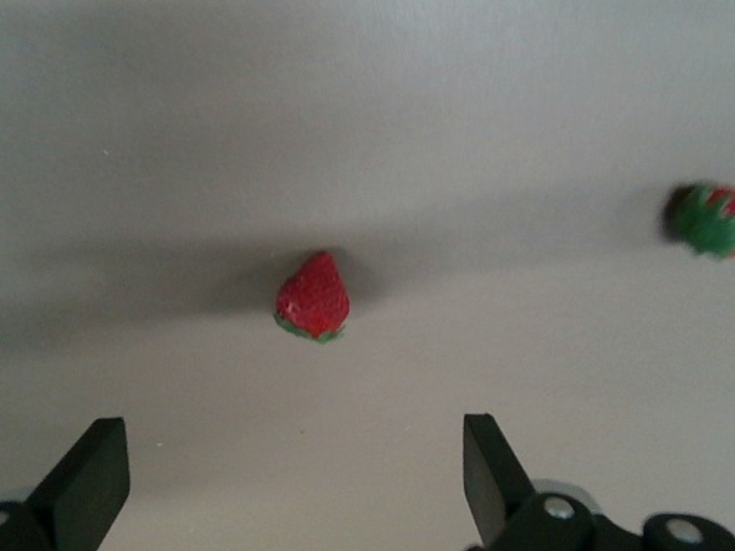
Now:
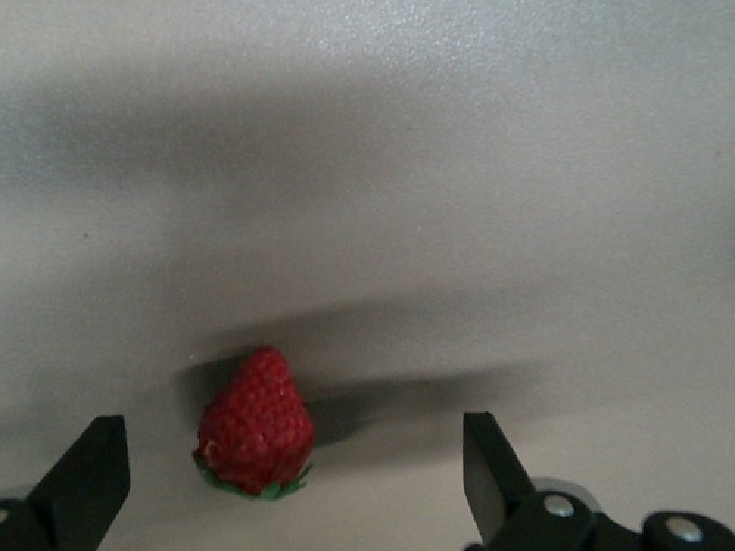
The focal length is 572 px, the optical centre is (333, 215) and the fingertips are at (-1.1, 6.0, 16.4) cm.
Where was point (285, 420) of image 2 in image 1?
[334, 297]
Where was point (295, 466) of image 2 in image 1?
[338, 324]
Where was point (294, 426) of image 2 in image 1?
[340, 301]
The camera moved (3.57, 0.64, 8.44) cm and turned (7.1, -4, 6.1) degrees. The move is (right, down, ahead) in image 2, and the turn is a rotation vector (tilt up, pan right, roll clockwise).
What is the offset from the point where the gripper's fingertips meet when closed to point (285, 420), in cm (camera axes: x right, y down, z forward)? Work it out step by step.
In image 1: (334, 297)
Lens distortion: small
Without the rotation = (334, 297) rotated by (-7.1, 4, -6.1) degrees = (387, 369)
Shift in x = 387 - 285 = 102 px
Pixels from centre = 387 - 333 = 54 px
Depth = (focal length * move right - pixels from centre * move ahead) / shift = (572 * 3.57 - 54 * 8.44) / 102 = (2042.04 - 455.76) / 102 = 1586.28 / 102 = 15.6 cm
Right of the camera = (x - centre x) * depth / focal length = (285 - 333) * 15.6 / 572 = -1.3 cm
Down from the camera = (y - centre y) * depth / focal length = (420 - 215) * 15.6 / 572 = 5.6 cm
Offset = (right, down, depth) - fingertips = (-1.3, 5.6, 15.6) - (-1.1, 6.0, 16.4) = (-0.2, -0.4, -0.8) cm
Between the fingers? yes
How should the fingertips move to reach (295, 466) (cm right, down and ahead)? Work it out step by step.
In image 1: (338, 324)
Lens distortion: small
Without the rotation = (338, 324) rotated by (-7.1, 4, -6.1) degrees = (395, 397)
Shift in x = 395 - 295 = 100 px
Pixels from centre = 395 - 333 = 62 px
Depth = (focal length * move right - pixels from centre * move ahead) / shift = (572 * 3.57 - 62 * 8.44) / 100 = (2042.04 - 523.28) / 100 = 1518.76 / 100 = 15.2 cm
Right of the camera = (x - centre x) * depth / focal length = (295 - 333) * 15.2 / 572 = -1.0 cm
Down from the camera = (y - centre y) * depth / focal length = (466 - 215) * 15.2 / 572 = 6.7 cm
Offset = (right, down, depth) - fingertips = (-1.0, 6.7, 15.2) - (-1.1, 6.0, 16.4) = (0.1, 0.7, -1.2) cm
Between the fingers? yes
